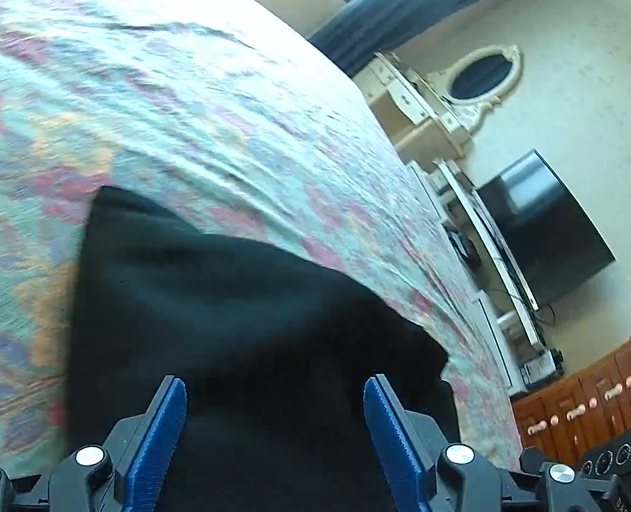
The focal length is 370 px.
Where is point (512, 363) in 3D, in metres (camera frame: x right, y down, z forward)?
(0.939, 0.477, 1.515)

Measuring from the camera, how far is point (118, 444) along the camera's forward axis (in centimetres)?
7.3

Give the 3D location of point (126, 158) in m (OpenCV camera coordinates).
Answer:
(-0.133, -0.073, 0.235)

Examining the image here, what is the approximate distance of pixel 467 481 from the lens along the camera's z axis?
6.4cm

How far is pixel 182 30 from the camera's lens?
465 mm

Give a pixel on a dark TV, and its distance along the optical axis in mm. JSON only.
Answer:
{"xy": [540, 229], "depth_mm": 1767}

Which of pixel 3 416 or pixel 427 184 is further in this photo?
pixel 427 184

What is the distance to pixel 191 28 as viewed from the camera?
0.500m

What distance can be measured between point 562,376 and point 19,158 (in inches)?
85.04

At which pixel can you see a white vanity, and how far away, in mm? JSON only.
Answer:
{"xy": [444, 102], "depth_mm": 2670}

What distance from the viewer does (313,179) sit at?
1.614 feet

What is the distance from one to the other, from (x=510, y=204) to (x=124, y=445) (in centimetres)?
227.1

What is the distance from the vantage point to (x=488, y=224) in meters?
2.004

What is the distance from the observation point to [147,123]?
277mm

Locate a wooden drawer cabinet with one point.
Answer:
[607, 405]

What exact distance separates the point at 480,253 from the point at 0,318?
2213 millimetres

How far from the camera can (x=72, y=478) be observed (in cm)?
5.5

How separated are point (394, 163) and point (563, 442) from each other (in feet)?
4.324

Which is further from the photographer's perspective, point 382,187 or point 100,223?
point 382,187

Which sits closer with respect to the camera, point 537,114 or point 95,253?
point 95,253
